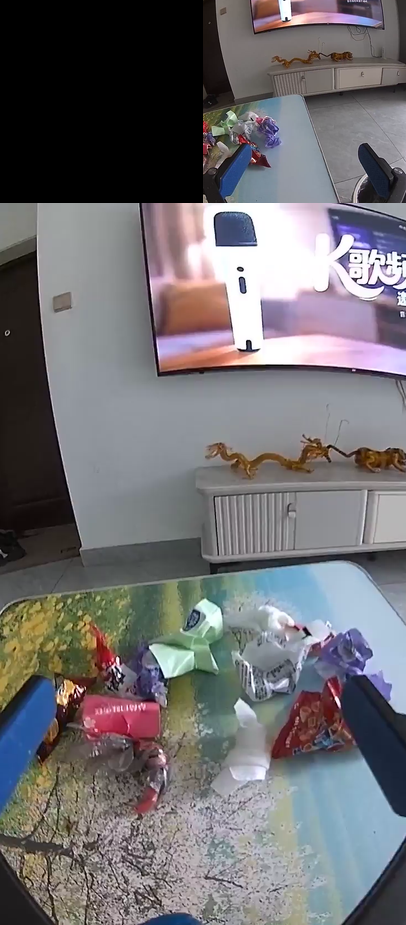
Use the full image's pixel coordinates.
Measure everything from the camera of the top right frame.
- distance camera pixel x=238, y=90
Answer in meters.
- Its depth is about 1.479 meters.
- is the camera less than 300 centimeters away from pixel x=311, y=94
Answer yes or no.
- yes
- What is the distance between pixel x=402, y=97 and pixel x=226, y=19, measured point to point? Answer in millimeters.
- My estimate is 2374 millimeters.
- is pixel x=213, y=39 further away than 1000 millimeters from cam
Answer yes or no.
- yes
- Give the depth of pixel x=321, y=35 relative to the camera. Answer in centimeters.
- Depth: 126.6 centimeters.
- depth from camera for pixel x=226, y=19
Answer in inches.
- Pixel x=226, y=19 sits about 40.9 inches away.
